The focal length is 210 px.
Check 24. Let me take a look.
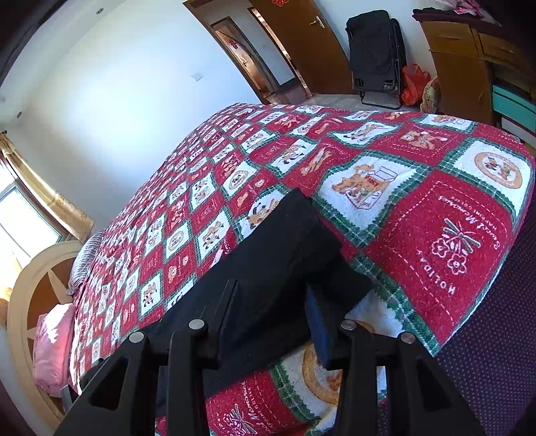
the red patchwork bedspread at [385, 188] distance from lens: 14.0 cm
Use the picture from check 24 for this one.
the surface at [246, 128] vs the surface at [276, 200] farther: the surface at [246, 128]
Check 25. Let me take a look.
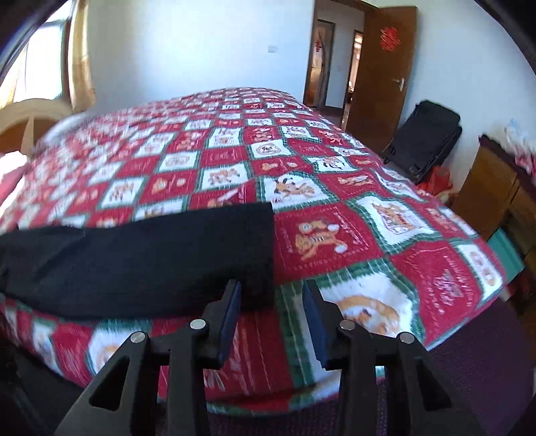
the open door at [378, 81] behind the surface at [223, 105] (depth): 92.6 cm
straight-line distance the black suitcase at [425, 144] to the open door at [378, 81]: 109.3 cm
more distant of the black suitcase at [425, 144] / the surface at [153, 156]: the black suitcase at [425, 144]
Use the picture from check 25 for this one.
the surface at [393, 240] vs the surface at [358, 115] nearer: the surface at [393, 240]
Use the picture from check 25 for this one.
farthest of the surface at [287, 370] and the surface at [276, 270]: the surface at [276, 270]
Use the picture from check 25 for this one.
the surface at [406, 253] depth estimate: 14.5 cm
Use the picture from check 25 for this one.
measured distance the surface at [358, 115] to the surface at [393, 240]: 291.6 cm
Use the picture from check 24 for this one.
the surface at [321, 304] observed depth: 9.0 cm
